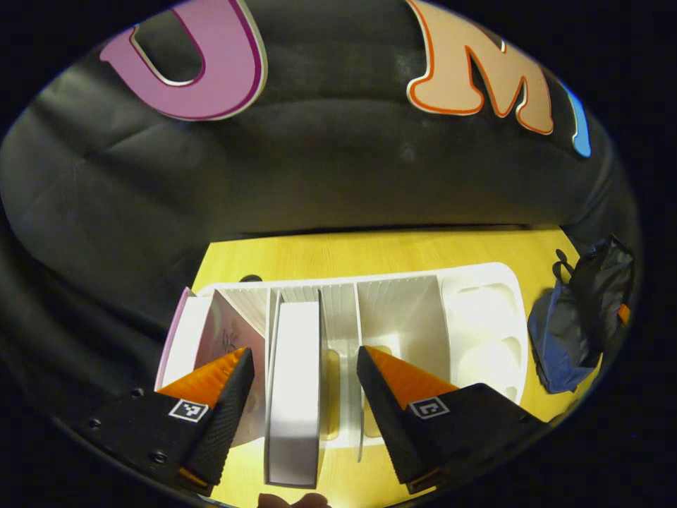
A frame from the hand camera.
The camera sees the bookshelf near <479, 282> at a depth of 20 cm.
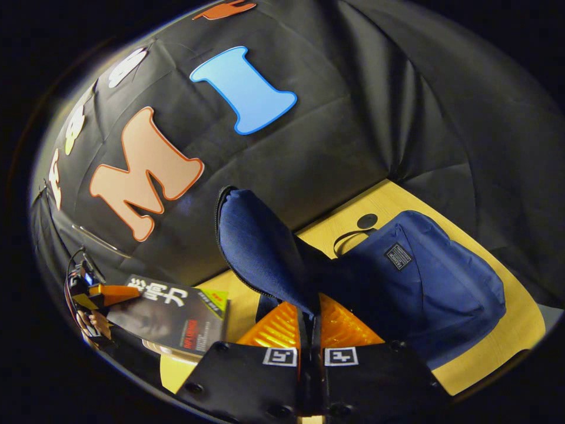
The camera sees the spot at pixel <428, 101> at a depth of 32 cm.
